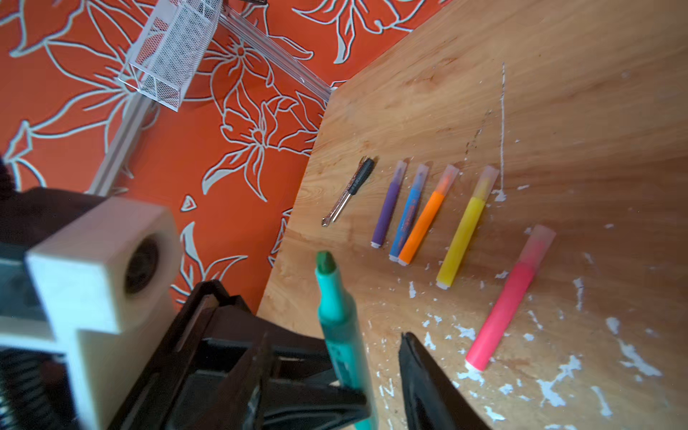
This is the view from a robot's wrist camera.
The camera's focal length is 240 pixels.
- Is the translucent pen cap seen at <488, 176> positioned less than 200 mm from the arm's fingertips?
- No.
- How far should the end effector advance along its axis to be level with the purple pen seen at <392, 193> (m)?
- About 0.284 m, forward only.
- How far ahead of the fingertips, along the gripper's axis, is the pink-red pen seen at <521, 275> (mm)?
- 97 mm ahead.
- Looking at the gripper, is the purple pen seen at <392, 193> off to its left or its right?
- Pretty sure it's right.
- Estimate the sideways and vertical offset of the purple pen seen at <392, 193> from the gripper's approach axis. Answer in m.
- The alignment correction needed for the purple pen seen at <392, 193> in the tool frame is 0.093 m to the right and 0.063 m down.
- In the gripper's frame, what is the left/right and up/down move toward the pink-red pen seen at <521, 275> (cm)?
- Move the gripper 16.2 cm to the right and 5.4 cm down.
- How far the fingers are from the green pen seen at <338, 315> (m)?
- roughly 0.018 m
